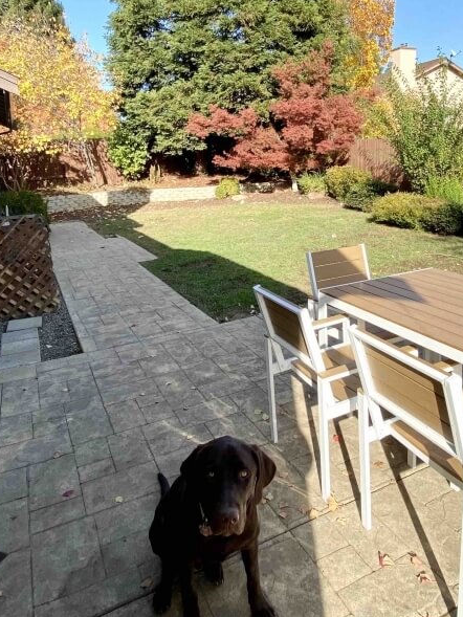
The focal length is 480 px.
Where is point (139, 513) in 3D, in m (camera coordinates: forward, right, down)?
(2.70, -0.47, 1.03)

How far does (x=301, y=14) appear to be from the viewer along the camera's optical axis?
1692 cm

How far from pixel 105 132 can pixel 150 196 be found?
301 cm

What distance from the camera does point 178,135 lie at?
18.8 metres

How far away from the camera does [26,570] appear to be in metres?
2.44

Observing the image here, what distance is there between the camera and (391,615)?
2.05m

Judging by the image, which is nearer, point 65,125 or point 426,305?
point 426,305

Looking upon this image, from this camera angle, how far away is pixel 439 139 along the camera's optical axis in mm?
10471

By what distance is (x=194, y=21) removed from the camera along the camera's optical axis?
1716cm

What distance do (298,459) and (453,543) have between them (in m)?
0.95

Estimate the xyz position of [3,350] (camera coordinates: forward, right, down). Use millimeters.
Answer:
(5132, -2319, 374)

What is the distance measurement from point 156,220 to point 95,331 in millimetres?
9444

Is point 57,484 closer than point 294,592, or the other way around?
point 294,592

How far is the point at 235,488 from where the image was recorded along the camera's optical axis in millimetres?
1781

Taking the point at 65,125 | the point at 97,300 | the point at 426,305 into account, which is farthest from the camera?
the point at 65,125

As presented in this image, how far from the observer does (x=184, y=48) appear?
56.9ft

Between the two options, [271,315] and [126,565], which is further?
[271,315]

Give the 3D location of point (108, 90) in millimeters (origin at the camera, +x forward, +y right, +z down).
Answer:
(18609, -4984, -8940)

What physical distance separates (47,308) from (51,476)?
369cm

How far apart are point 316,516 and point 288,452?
0.57 meters

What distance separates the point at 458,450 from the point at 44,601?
1.82m

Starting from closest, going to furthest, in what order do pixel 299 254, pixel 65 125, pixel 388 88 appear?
pixel 299 254
pixel 388 88
pixel 65 125

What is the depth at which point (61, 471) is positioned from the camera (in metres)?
3.10
